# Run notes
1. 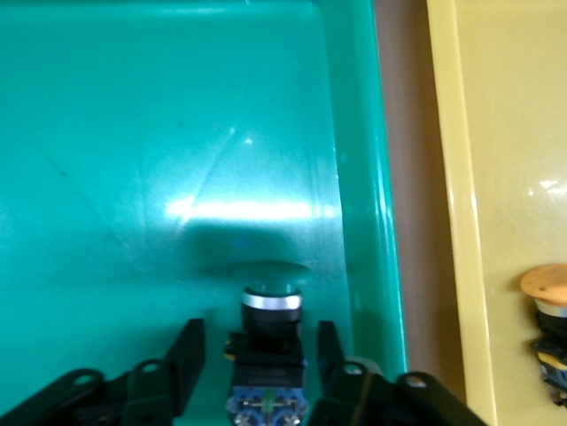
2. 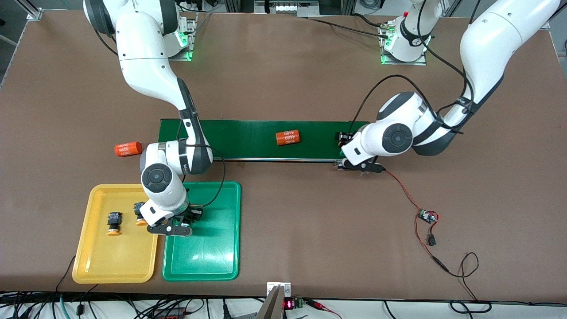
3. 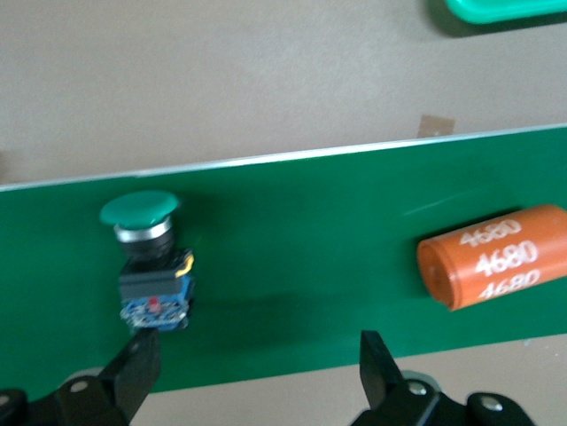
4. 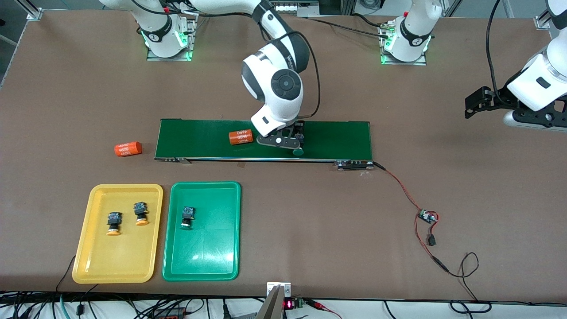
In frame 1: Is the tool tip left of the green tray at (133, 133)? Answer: no
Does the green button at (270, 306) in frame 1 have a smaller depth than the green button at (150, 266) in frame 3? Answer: yes
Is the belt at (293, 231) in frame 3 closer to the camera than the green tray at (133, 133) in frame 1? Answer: no
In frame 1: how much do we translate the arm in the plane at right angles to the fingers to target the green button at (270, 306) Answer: right 0.4 cm and up 1.7 cm
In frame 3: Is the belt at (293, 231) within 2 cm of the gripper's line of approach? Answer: no
